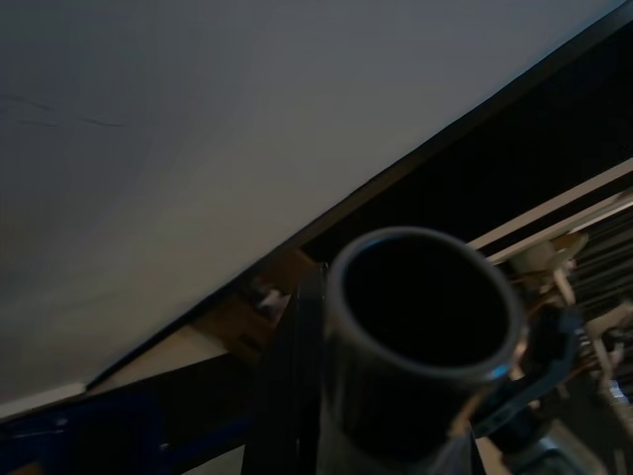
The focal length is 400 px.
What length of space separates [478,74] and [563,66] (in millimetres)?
63

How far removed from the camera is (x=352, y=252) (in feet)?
0.201

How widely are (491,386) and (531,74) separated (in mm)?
302

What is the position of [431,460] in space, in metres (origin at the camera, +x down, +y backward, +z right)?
(0.035, -0.061, 0.018)

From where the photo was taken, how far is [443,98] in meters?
0.290

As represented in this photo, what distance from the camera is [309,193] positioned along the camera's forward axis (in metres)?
0.340

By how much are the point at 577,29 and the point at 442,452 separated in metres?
0.322

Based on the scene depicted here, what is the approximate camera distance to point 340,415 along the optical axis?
2.39 inches

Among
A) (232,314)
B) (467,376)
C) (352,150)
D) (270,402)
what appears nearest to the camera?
(467,376)

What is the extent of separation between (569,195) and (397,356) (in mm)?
1099

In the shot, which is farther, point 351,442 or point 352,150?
point 352,150

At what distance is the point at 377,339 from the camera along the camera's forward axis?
7.4 cm

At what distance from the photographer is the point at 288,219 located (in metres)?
0.376

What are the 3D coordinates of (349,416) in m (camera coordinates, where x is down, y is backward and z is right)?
(0.027, -0.059, 0.005)

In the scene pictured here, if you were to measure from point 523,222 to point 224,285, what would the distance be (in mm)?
836

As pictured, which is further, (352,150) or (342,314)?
(352,150)

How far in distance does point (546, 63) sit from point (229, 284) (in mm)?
376

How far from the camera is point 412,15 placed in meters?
0.196

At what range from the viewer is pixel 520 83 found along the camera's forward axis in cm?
28.7

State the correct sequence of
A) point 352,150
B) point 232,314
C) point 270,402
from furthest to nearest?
point 232,314
point 352,150
point 270,402

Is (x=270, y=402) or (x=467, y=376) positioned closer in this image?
(x=467, y=376)

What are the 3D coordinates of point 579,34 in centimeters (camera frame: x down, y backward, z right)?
(-14.2, -27.1, 18.3)

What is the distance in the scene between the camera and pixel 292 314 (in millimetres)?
84
